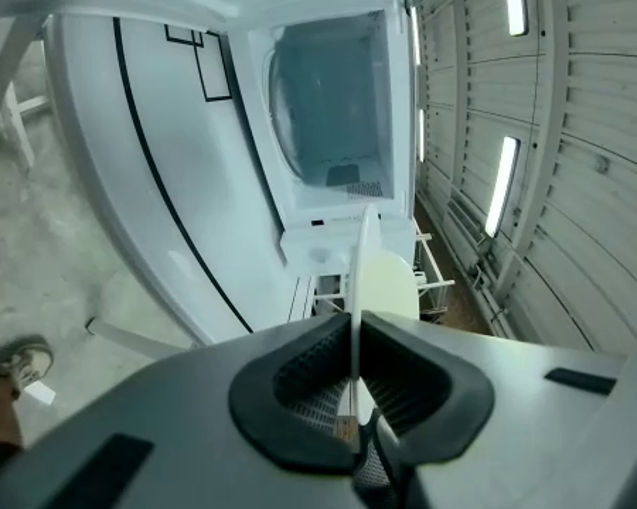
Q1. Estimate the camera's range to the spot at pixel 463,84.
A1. Maybe 2192 millimeters.

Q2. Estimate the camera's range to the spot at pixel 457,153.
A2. Maybe 2974 millimeters.

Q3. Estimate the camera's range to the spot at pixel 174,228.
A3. Maybe 185 millimeters.

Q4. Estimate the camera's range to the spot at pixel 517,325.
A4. Maybe 2216 millimeters.

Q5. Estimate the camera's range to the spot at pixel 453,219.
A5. Maybe 3365 millimeters.

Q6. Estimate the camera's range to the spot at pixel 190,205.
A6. Maybe 204 millimeters.

